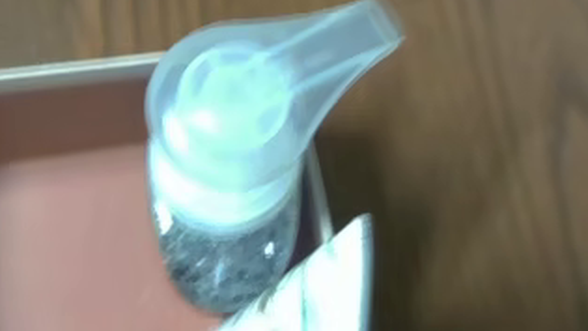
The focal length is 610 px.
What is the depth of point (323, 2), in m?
0.32
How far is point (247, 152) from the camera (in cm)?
12.4
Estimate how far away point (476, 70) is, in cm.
32.7
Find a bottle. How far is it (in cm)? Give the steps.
Position in the image: (252, 79)
Opposite edges: (149, 82), (303, 159)
Size in the image = √((303 - 149)² + (159 - 82)²) = 172 px
Actual size ≈ 3.6 cm
Depth = focal length · actual size / size in the image = 610 · 3.6 / 172 = 12.8 cm
